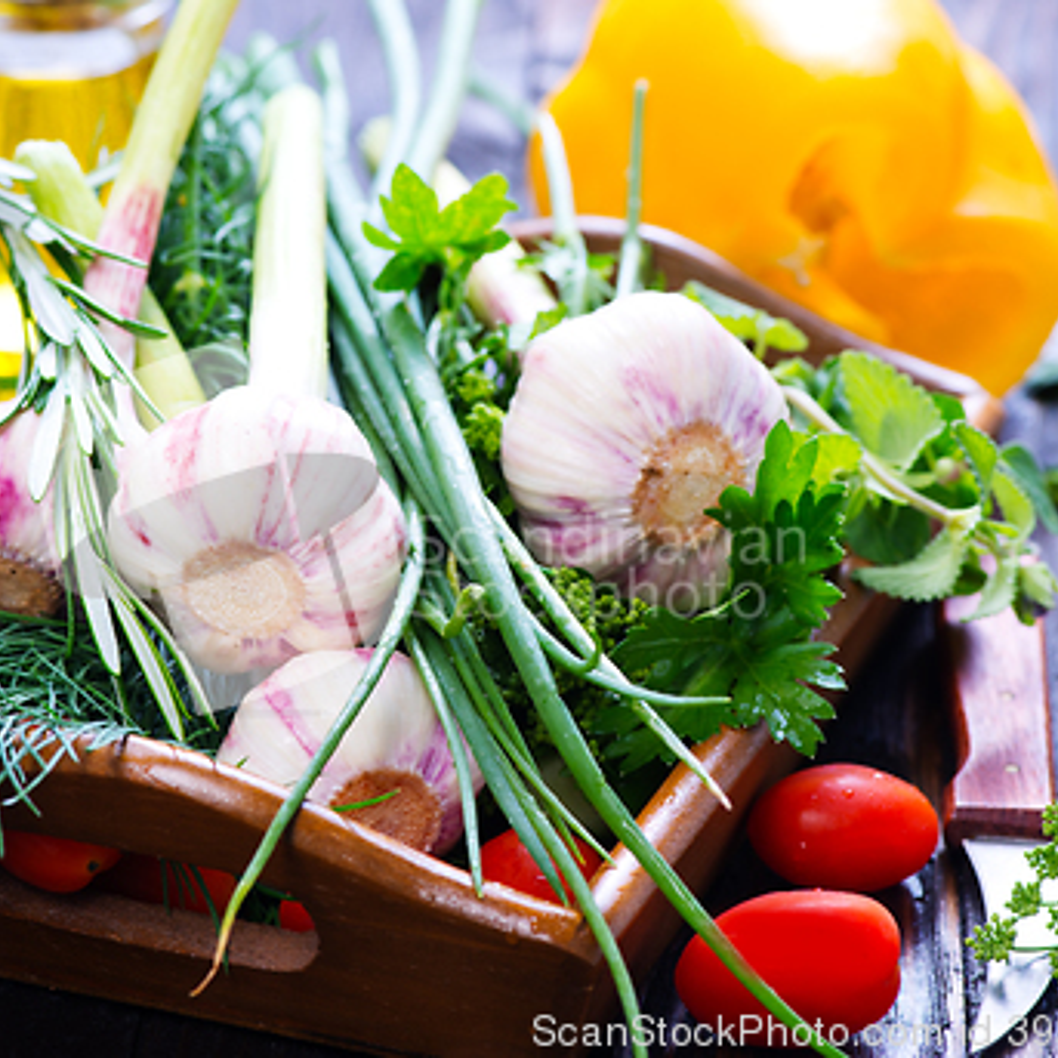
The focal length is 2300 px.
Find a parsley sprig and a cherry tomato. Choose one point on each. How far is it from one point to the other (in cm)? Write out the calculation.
Parsley sprig: pixel (757, 609), depth ≈ 46.6 cm
Cherry tomato: pixel (797, 967), depth ≈ 43.9 cm
Gap in the image plane ≈ 6.7 cm
Depth gap = 46.6 - 43.9 = 2.7 cm
Straight-line distance = √(gap in the image plane² + depth gap²) = √(6.7² + 2.7²) = 7.2 cm
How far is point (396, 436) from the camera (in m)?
0.496
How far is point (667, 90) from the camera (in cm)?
67.6
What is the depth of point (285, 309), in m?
0.508
